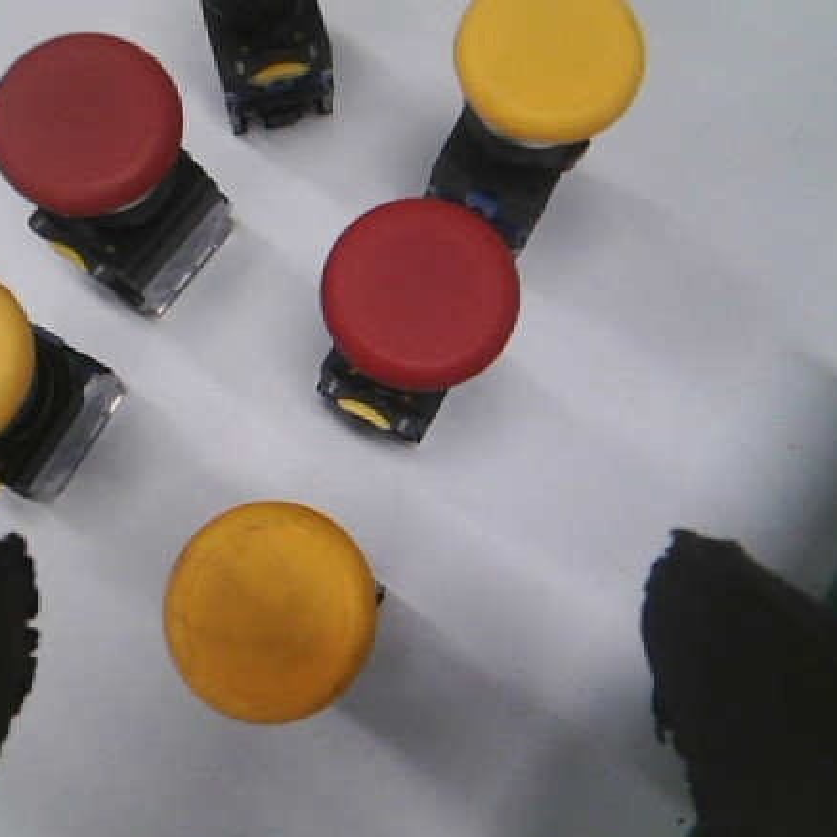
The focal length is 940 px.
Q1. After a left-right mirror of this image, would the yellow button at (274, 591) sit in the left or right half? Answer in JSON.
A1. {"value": "right"}

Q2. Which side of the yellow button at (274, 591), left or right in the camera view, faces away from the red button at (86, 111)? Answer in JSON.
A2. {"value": "right"}

